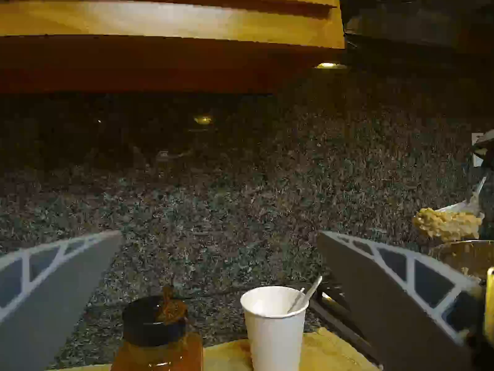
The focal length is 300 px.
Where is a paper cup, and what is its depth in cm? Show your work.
Location: (274, 329)
Edge pixels: (249, 340), (302, 330)
Size in pixels = sqrt((302 - 249)^2 + (340 - 330)^2) = 54 px
Physical size ≈ 6.7 cm
Depth = focal length * physical size / size in pixels = 300 * 6.7 / 54 = 37.2 cm
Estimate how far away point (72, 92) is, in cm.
61.1
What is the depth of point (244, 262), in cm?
68.1
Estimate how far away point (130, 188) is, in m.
0.63
